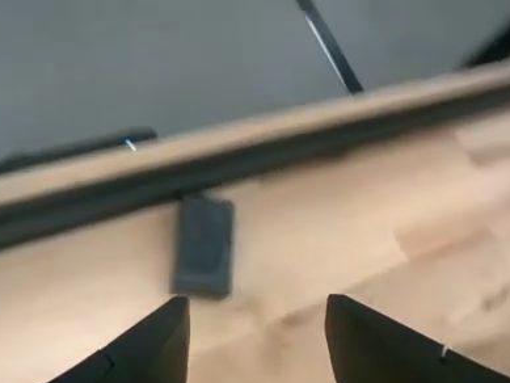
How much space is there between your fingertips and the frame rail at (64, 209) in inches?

7.2 inches, roughly.

